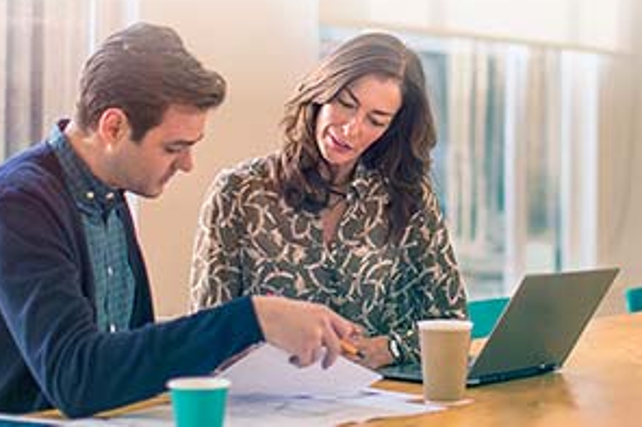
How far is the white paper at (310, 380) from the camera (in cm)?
205.1
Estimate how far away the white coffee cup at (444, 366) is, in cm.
211.7
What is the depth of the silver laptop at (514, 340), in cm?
231.8
